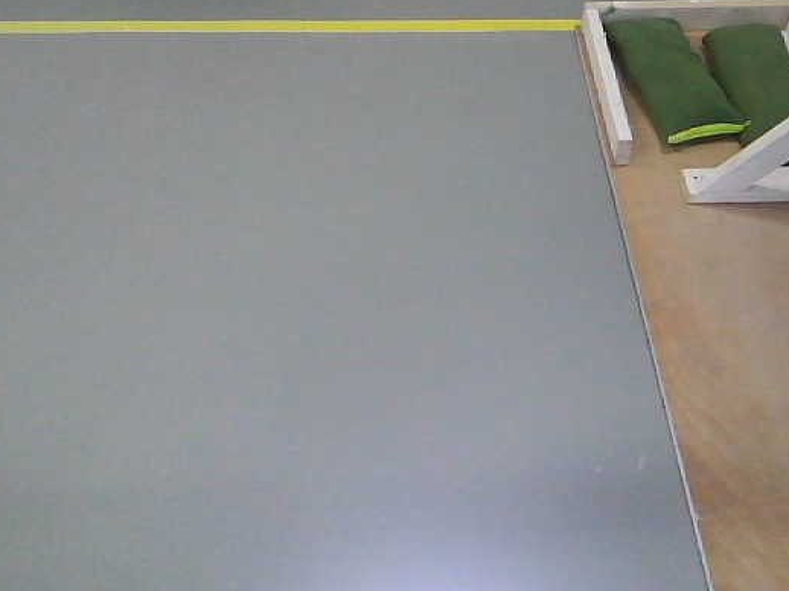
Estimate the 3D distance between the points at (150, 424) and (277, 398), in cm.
23.8
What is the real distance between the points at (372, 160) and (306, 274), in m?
0.353
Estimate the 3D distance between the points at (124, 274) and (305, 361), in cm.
47.6
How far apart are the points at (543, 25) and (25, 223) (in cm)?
142.3
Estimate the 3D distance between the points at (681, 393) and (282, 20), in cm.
149.8
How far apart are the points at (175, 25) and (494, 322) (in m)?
1.374
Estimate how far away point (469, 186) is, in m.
1.747
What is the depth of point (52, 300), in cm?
155.7
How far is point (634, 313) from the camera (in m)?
1.511
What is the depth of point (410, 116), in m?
1.906
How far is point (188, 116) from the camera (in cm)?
194.7
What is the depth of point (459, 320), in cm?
151.1
